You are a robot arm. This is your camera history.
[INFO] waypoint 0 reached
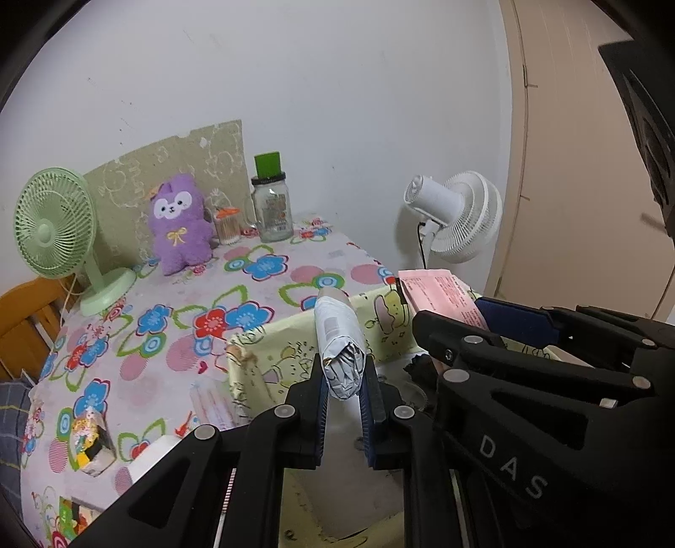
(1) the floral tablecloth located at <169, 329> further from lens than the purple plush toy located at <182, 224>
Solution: nope
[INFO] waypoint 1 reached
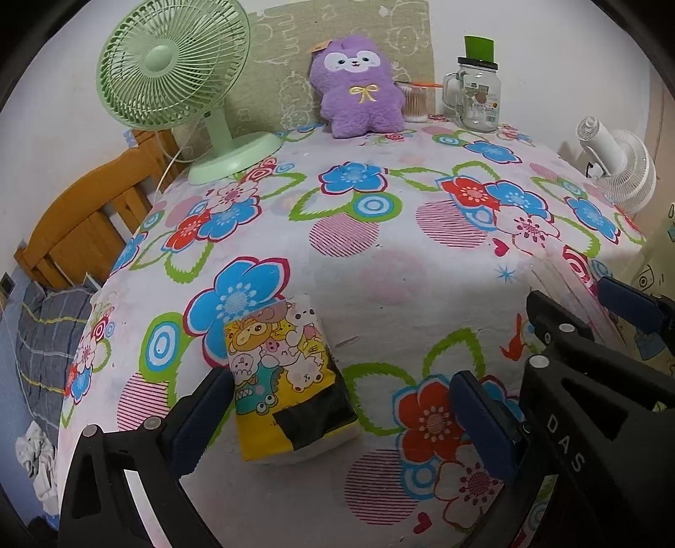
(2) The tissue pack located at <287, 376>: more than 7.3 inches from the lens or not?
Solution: nope
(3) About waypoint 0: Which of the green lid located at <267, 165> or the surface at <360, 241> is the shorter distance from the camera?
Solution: the green lid located at <267, 165>
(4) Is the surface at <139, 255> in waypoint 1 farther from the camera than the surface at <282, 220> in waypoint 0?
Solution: nope
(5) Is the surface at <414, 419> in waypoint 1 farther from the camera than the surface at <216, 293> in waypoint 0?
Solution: nope
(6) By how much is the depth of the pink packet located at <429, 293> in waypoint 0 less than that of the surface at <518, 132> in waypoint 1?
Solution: 8.5 inches
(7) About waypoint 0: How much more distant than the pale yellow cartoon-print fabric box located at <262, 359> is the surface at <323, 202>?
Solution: roughly 19.9 inches
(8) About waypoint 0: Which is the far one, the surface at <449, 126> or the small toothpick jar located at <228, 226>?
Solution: the surface at <449, 126>
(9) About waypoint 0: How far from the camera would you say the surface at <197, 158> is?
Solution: roughly 18.9 inches
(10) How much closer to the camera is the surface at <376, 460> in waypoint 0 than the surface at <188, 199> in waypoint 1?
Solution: 9.4 inches
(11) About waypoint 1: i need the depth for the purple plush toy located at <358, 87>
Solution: roughly 11.9 inches
